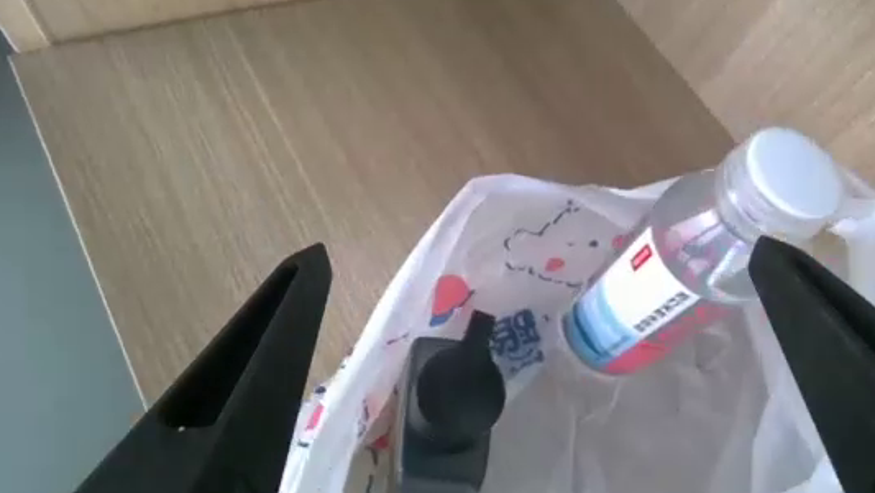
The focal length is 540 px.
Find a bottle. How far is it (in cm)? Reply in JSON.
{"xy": [670, 285], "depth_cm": 20.3}
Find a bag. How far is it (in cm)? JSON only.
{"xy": [659, 462], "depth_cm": 30.7}
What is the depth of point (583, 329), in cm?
26.8
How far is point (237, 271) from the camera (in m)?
0.32
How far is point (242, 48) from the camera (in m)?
0.38
